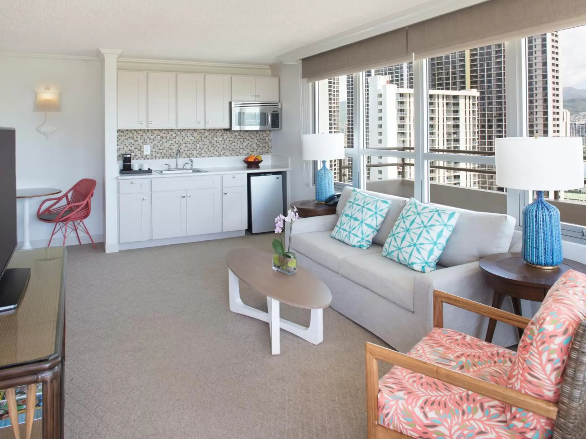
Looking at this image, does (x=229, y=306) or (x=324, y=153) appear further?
(x=324, y=153)

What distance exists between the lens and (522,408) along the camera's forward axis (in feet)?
4.89

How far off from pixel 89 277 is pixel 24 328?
3.25 meters

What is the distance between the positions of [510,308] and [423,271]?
581 mm

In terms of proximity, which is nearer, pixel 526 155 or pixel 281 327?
pixel 526 155

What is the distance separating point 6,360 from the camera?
138 centimetres

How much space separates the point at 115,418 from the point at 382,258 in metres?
2.07

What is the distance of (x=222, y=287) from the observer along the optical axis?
433cm

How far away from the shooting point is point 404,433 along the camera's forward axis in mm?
1717

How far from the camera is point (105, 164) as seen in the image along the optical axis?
560cm

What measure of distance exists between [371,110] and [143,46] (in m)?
2.63

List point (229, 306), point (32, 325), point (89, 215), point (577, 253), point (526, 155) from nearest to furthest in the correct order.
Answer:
point (32, 325) → point (526, 155) → point (577, 253) → point (229, 306) → point (89, 215)

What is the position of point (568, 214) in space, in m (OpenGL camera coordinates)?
(1.82, 0.04, -3.14)

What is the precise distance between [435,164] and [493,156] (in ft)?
2.16

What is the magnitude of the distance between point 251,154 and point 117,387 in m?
4.84

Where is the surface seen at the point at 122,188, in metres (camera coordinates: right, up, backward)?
(-2.06, 0.37, -5.66)

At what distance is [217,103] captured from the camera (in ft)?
21.1

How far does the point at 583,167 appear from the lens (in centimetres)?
249

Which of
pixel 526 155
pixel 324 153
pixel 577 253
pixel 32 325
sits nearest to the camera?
pixel 32 325

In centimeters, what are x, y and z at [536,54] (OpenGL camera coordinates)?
(166, 113, -324)

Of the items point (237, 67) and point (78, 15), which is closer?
point (78, 15)

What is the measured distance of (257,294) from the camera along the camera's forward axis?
4125mm

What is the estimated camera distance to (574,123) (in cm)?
305
